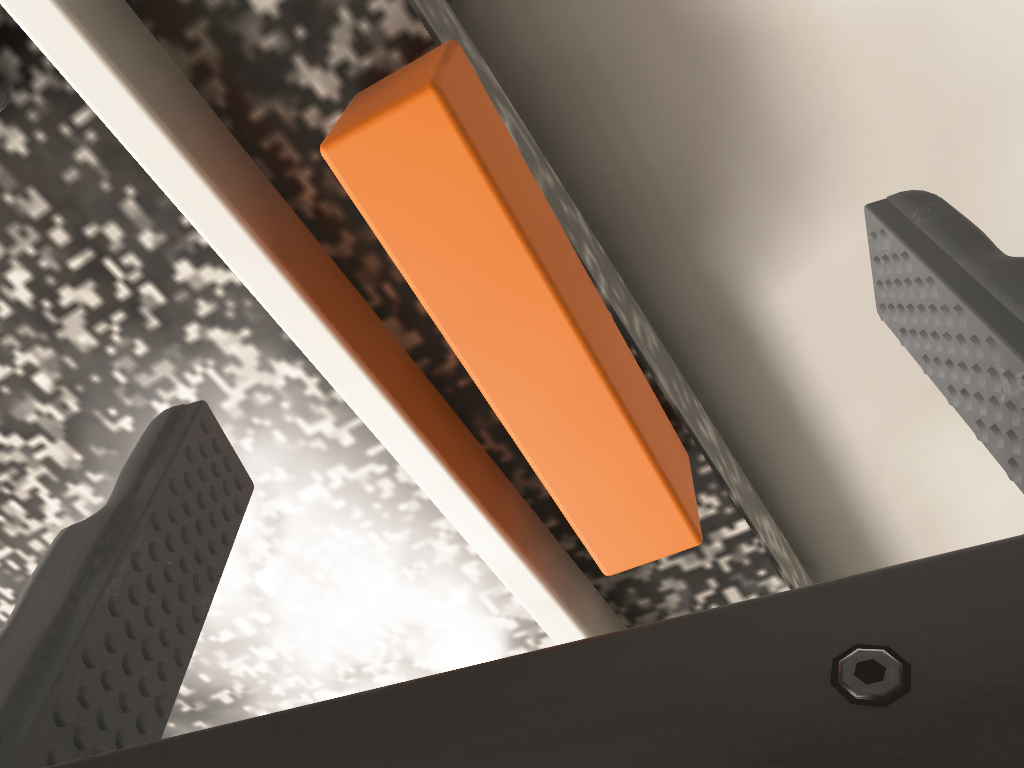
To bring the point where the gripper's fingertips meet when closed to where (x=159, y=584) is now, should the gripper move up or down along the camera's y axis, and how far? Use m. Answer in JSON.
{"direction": "down", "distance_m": 0.032}

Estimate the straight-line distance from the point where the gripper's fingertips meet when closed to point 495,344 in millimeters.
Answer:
63

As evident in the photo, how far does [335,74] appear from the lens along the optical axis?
222 mm

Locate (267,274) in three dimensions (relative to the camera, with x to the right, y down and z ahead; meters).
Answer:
(-0.060, -0.027, 0.225)

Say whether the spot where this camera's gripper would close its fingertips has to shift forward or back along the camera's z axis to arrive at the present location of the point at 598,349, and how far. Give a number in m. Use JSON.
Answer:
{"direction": "forward", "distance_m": 0.068}

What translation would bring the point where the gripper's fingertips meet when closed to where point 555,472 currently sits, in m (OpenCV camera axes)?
(0.008, 0.028, 0.083)

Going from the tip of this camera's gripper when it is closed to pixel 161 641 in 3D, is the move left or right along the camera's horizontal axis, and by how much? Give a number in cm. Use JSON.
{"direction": "left", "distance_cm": 5.1}

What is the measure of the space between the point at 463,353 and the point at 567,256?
38 mm

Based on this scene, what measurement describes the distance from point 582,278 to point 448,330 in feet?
0.142

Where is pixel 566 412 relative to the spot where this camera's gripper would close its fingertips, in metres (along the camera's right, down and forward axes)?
(0.010, 0.012, 0.072)

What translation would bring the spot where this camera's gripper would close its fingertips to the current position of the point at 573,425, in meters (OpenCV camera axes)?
(0.012, 0.015, 0.074)

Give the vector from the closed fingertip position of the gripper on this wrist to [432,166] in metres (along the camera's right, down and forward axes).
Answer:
(-0.020, -0.041, 0.039)

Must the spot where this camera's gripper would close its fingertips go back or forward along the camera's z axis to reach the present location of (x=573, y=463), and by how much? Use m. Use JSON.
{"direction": "forward", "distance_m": 0.081}

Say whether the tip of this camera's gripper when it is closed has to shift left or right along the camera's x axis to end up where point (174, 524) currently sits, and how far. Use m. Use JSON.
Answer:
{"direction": "left", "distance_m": 0.054}

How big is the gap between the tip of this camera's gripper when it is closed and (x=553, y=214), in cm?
9.2

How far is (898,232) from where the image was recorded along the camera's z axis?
12.9 cm

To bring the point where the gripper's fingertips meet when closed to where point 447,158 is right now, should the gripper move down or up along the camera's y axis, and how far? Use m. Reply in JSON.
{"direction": "up", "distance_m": 0.043}

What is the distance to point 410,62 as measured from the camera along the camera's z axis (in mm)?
220

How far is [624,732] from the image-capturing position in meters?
0.059

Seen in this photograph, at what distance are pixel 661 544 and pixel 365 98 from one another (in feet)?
0.449
